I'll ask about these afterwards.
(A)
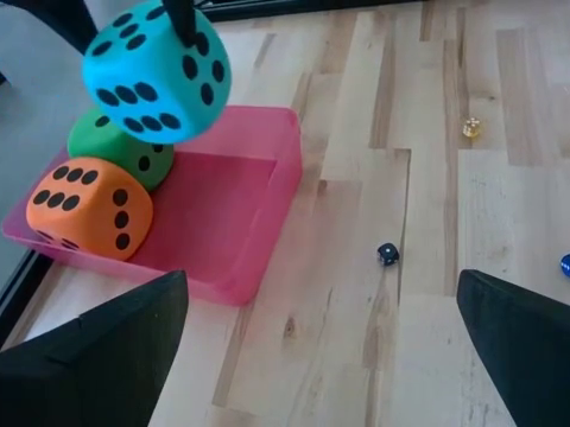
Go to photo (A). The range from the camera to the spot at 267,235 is 33.7 cm.
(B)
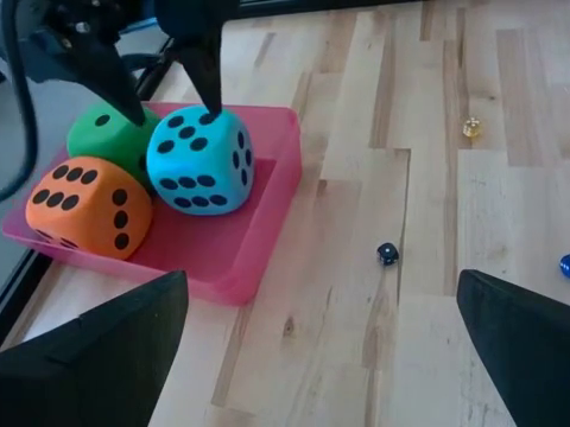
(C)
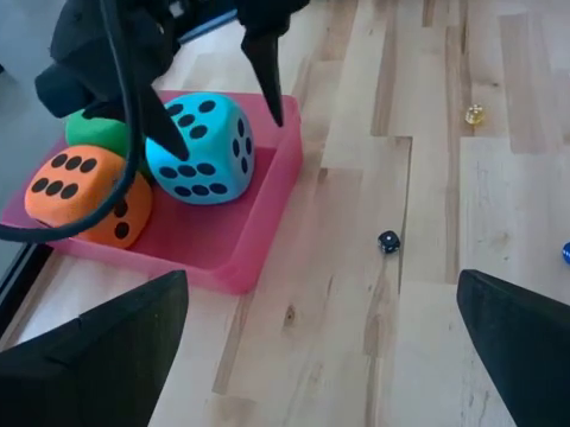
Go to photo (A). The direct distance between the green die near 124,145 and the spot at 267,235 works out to 17.6 cm.
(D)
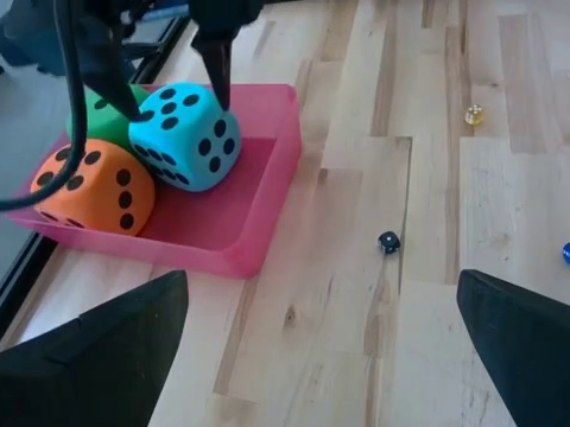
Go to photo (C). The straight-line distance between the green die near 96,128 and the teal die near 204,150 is 12.7 cm.
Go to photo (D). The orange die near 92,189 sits 33.4 cm from the camera.
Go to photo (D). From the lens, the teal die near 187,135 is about 35.1 cm away.
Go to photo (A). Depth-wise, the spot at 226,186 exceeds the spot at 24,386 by 36.7 cm.
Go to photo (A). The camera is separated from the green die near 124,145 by 38.6 cm.
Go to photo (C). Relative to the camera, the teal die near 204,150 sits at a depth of 33.0 cm.
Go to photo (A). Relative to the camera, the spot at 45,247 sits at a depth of 36.4 cm.
